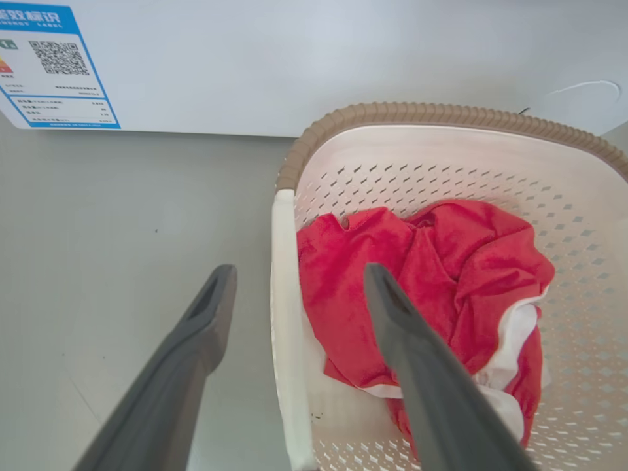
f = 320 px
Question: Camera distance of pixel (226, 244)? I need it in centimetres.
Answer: 29.3 cm

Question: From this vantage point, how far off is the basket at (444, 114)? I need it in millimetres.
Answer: 222 mm

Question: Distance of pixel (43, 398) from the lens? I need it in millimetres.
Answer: 224 mm

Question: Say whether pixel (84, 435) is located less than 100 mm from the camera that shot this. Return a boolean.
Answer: false

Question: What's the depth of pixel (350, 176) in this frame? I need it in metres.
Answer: 0.256 m

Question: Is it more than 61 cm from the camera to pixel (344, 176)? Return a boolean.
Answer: false

